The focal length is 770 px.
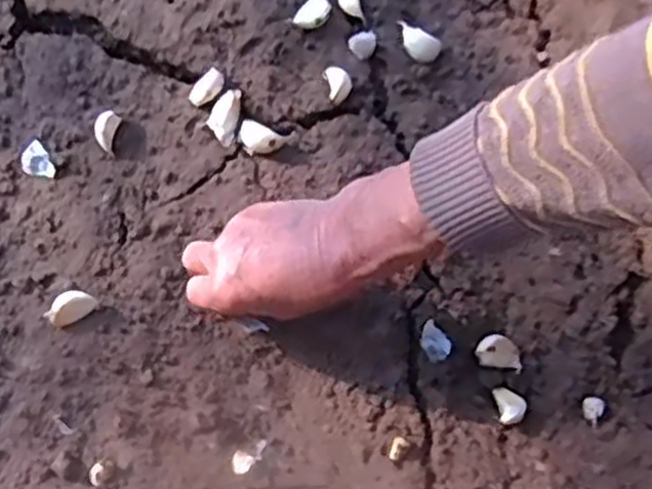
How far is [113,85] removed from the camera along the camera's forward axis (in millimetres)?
581

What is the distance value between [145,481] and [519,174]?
0.292 metres

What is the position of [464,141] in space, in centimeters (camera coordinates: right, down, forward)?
(6.3, -4.6, 40.6)

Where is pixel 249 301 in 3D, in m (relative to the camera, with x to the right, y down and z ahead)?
(-0.047, 0.035, 0.460)

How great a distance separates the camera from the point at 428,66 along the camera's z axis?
25.73 inches

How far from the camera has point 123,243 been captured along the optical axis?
549 mm

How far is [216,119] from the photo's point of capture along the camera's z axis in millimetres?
571

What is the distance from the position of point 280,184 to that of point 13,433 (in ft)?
0.848

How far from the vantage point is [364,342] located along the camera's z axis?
0.557 metres

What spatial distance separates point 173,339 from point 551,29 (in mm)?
371

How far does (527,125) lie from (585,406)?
0.254m

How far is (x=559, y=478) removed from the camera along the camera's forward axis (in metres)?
0.540

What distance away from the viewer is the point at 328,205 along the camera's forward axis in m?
0.462

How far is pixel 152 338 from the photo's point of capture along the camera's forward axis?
533mm

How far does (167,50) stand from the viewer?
23.55 inches

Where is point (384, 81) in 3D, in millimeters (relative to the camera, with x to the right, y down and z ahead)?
(38, -116, 626)
